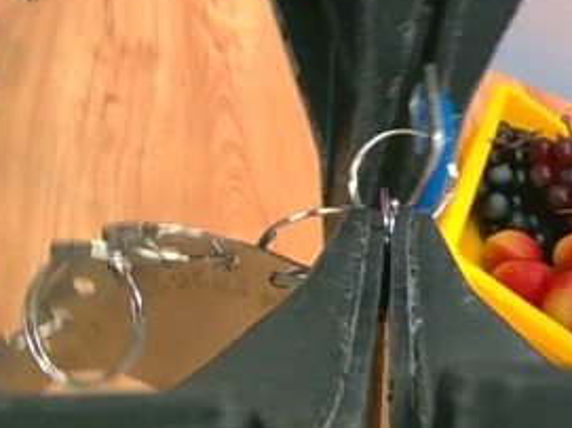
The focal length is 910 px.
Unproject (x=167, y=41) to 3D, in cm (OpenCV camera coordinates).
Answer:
(-7.9, -11.9, 62.2)

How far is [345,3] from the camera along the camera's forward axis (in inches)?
6.89

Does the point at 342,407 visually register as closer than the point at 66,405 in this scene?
No

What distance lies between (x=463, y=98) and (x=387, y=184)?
0.073ft

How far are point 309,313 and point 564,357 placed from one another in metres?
0.445

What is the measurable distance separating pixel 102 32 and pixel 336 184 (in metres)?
0.444

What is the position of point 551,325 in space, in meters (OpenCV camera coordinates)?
(0.155, 0.064, 0.518)

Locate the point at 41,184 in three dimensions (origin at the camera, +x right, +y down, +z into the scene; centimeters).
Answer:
(-12.5, -1.6, 48.8)

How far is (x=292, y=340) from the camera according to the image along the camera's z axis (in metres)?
0.095

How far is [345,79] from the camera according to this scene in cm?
18.0

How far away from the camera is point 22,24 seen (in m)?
0.563

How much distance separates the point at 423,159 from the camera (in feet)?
0.546

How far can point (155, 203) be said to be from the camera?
517 millimetres

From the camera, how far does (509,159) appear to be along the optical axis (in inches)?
25.30

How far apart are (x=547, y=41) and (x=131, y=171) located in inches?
20.58

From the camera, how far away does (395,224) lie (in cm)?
14.0

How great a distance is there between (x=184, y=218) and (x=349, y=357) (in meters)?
0.436

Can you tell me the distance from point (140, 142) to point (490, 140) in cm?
24.7

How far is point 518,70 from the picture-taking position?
0.908 meters
